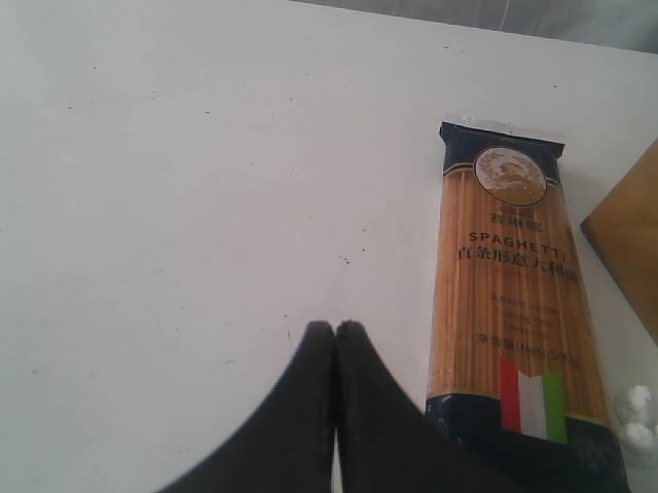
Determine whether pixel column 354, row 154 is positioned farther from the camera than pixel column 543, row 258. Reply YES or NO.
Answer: YES
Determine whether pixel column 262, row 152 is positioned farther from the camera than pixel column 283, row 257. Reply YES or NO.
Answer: YES
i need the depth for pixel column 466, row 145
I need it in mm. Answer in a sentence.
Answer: Looking through the camera, pixel column 466, row 145 is about 400 millimeters away.
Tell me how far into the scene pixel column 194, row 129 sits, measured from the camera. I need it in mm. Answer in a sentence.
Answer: Pixel column 194, row 129 appears at a camera distance of 436 millimeters.
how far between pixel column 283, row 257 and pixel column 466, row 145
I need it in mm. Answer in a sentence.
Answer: The direct distance between pixel column 283, row 257 and pixel column 466, row 145 works out to 176 millimeters.
